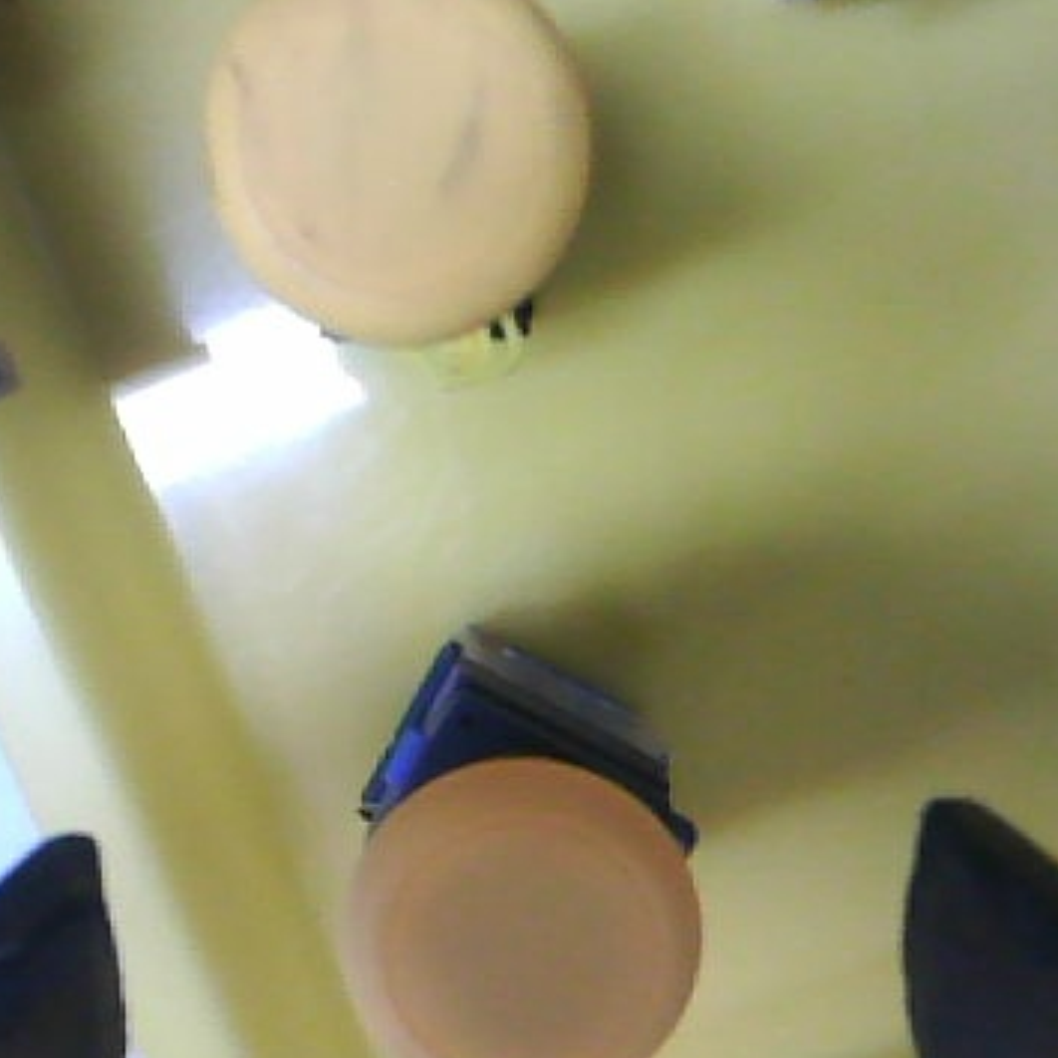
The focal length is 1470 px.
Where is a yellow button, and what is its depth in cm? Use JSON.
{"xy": [398, 103], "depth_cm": 14.4}
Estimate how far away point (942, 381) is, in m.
0.22
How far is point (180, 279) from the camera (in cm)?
22.0
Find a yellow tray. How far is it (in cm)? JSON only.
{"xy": [975, 425], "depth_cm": 22.3}
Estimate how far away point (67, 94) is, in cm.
21.7
